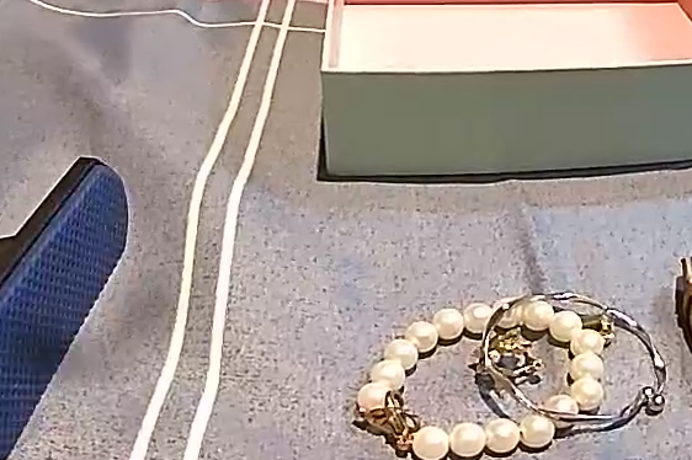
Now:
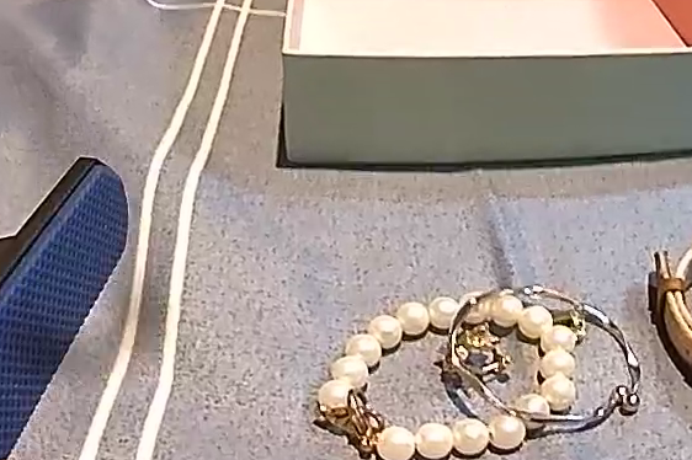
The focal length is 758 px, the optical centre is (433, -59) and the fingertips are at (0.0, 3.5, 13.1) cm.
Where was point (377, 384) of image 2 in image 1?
[413, 386]
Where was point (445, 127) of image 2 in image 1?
[479, 139]
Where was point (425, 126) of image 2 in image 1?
[460, 138]
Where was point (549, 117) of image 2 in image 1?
[580, 128]
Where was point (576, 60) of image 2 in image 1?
[607, 72]
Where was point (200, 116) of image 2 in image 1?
[242, 131]
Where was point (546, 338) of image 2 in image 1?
[575, 342]
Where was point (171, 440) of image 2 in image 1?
[217, 441]
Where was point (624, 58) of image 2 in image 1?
[654, 68]
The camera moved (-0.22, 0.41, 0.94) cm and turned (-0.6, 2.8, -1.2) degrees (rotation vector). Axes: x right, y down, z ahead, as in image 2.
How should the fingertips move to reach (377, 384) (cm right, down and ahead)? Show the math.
Same point in image 1: (413, 386)
Lens distortion: too large to triangulate
Estimated depth ≈ 17.9 cm
Right of the camera ≈ -1.5 cm
Down from the camera ≈ 11.9 cm
Offset = (right, down, depth) - fingertips = (-1.5, 11.9, 17.9) - (0.0, 3.5, 13.1) = (-1.5, 8.4, 4.8) cm
Between the fingers? no
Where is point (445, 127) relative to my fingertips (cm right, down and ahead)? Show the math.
Same point in image 1: (479, 139)
Lens distortion: small
Corrected for the turn = (479, 139) rotated by (0.6, -2.8, 1.2) degrees = (438, 131)
Parallax in x = 438 - 445 = -7 px, too small to triangulate
Estimated depth ≈ 26.7 cm
Right of the camera ≈ 0.4 cm
Down from the camera ≈ 6.7 cm
Offset = (right, down, depth) - fingertips = (0.4, 6.7, 26.7) - (0.0, 3.5, 13.1) = (0.4, 3.2, 13.6) cm
Between the fingers? no
